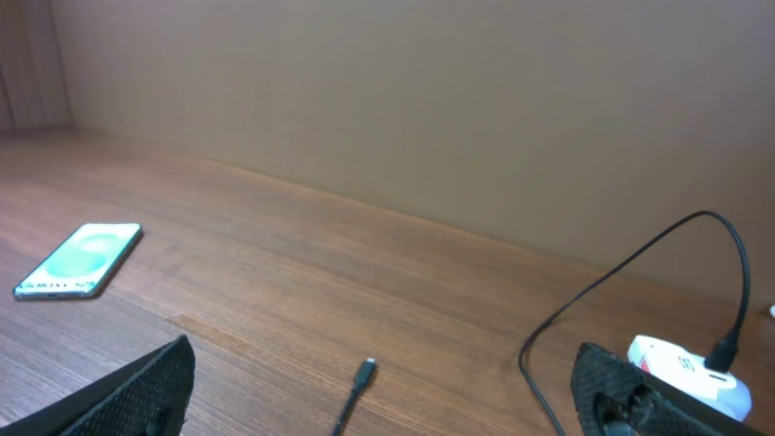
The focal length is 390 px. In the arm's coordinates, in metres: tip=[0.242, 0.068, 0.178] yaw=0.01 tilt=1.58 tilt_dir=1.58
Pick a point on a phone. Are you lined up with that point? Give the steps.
Phone: pixel (70, 276)
Where the gripper would land, going straight down: below the picture
Error right in the picture ≈ -0.292 m
Error up in the picture ≈ 0.257 m
Picture right, in the arm's axes = (cos(yaw), sin(yaw)) = (cos(0.01), sin(0.01)) = (1.000, 0.010)
Picture up, in the arm's axes = (-sin(yaw), cos(yaw)) = (-0.010, 1.000)
Move = error right * picture right + error up * picture up = -0.292 * (1.000, 0.010) + 0.257 * (-0.010, 1.000) = (-0.295, 0.254) m
Target = tip + move = (0.242, 0.068) + (-0.295, 0.254) = (-0.053, 0.322) m
Distance to move = sqrt((-0.295)^2 + 0.254^2) = 0.389 m
Lined up (within 0.02 m)? 0.389 >= 0.02, so no
